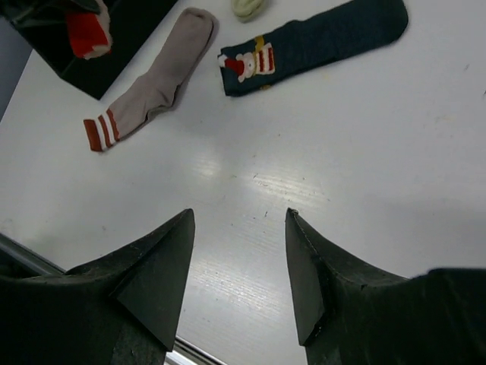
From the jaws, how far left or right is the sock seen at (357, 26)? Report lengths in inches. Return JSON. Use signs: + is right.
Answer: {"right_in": 5.5}
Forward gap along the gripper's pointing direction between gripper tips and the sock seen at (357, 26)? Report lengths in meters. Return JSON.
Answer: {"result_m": 0.309}
